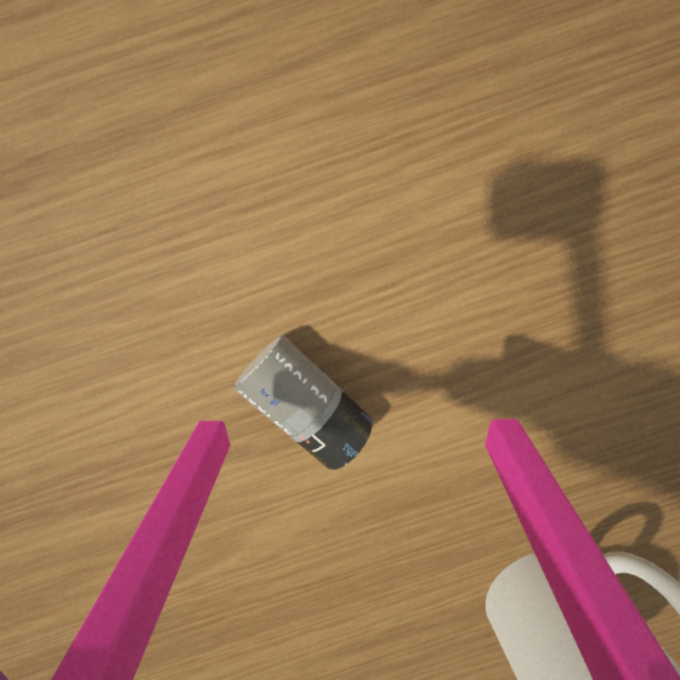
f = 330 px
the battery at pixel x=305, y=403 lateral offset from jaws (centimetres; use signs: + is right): -2.1
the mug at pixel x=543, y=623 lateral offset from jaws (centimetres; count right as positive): 10.9
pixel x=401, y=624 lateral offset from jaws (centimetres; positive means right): 3.6
